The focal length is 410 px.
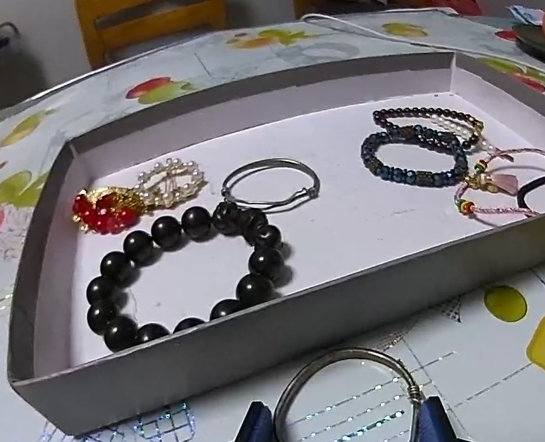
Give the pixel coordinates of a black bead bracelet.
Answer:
[191, 278]

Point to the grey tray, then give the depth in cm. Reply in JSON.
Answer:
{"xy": [281, 348], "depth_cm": 12.8}

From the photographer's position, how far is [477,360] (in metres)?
0.125

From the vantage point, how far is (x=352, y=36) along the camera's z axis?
1.593ft

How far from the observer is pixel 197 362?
0.391 feet

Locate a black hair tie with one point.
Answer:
(522, 191)

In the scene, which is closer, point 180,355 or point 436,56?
point 180,355

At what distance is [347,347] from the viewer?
0.452 feet

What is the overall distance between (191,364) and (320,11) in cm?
121.0

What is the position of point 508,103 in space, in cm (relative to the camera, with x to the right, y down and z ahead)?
(15.8, -9.1, 24.8)

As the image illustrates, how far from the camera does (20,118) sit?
1.527ft

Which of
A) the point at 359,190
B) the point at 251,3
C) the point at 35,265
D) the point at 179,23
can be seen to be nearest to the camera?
the point at 35,265

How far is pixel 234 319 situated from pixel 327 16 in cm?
52.8

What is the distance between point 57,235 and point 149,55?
42.4cm

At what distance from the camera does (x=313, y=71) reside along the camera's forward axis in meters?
0.276

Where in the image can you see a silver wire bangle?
(348,415)

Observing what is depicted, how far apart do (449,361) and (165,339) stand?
95 mm

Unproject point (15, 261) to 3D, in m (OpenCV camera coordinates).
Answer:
(-0.160, 0.015, 0.219)

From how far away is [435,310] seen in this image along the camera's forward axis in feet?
0.478

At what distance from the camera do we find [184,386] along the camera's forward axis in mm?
125
